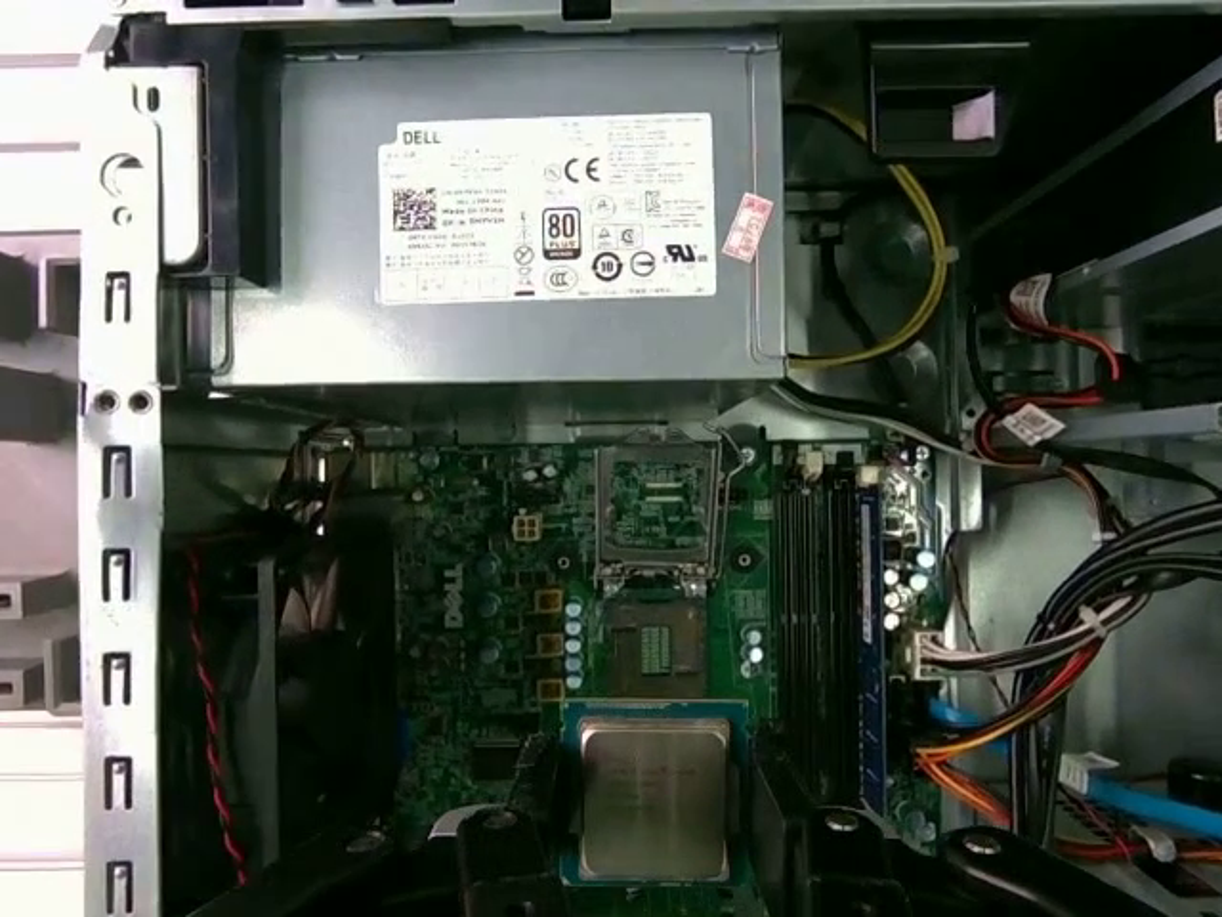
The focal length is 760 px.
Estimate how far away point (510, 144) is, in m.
0.174
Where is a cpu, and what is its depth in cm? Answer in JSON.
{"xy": [653, 799], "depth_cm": 14.8}
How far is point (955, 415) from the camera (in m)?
0.318
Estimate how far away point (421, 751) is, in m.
0.315
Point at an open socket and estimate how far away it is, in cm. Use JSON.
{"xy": [657, 650], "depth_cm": 31.3}
